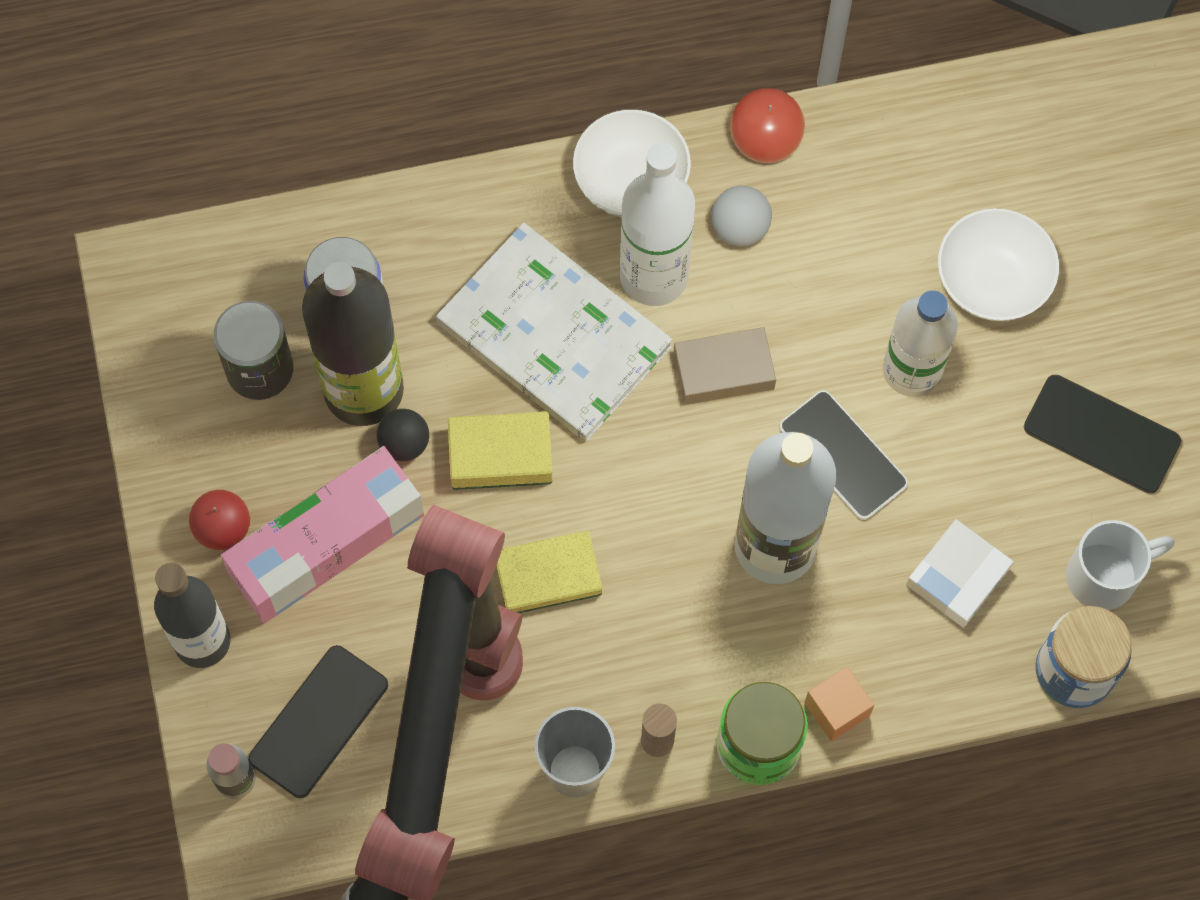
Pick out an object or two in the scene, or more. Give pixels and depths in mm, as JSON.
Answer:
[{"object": "bottle", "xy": [656, 231], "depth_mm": 2795}, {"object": "box", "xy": [724, 366], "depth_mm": 2921}]

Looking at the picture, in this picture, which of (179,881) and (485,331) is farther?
(179,881)

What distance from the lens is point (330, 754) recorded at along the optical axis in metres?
2.80

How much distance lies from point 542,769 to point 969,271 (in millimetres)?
750

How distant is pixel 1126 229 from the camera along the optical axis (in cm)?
301.0

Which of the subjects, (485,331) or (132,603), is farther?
(132,603)

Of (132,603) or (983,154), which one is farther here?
(132,603)

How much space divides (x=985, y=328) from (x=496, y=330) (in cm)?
53.6

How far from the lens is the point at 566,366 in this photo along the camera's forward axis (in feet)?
9.61

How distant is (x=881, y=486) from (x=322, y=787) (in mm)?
673

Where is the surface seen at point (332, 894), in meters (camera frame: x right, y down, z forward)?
(-0.344, 0.572, 3.481)

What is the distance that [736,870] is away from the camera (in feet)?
11.46

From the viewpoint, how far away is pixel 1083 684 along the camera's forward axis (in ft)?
9.00

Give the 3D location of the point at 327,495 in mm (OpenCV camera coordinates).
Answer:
(-285, 48, 2828)

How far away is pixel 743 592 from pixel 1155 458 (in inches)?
18.50

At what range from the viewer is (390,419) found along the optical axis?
287.5 cm

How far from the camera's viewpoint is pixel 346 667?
2830mm

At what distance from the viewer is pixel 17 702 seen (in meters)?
3.56
